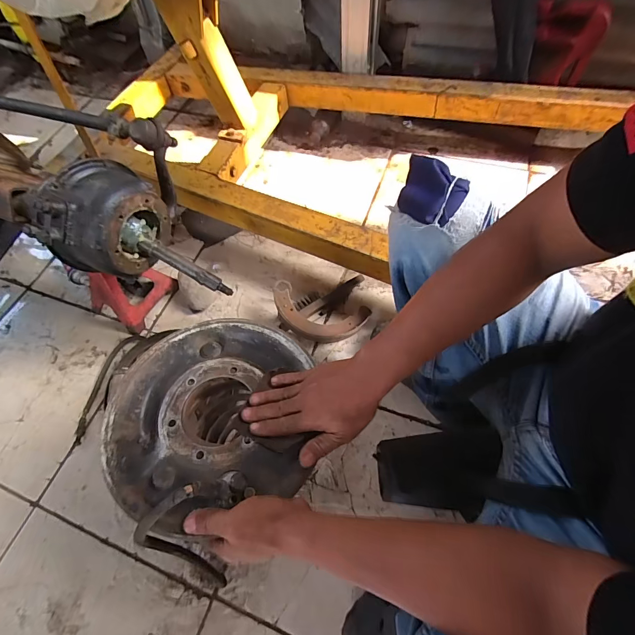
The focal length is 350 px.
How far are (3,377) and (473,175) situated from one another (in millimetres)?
1340

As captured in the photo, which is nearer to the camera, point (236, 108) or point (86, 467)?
point (86, 467)

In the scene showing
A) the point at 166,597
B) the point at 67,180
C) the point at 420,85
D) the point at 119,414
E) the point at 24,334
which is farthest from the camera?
the point at 420,85

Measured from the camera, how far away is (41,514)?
0.676 metres

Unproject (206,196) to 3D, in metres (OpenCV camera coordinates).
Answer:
(-0.266, -0.290, 0.837)

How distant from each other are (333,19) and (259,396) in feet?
4.431

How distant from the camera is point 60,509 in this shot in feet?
2.233

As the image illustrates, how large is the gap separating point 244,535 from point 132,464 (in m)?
0.168

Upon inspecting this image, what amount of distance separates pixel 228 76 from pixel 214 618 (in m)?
1.124

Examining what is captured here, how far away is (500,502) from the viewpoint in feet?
1.227

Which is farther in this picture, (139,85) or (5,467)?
(139,85)

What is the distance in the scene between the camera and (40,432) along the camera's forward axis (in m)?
0.753

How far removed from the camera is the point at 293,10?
48.42 inches

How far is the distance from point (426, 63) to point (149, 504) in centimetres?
149.1

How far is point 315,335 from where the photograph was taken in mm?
793

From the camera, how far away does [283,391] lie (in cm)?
43.9

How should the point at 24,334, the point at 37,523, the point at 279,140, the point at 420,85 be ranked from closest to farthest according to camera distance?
the point at 37,523 → the point at 24,334 → the point at 420,85 → the point at 279,140

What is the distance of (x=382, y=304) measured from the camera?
0.858m

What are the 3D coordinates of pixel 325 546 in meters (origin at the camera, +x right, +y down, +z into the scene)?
(0.007, 0.203, 0.312)

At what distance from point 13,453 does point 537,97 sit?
1.495 meters

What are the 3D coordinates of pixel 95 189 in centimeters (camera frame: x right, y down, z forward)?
(-34.0, -19.7, 53.6)

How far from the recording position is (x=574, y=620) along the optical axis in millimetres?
222
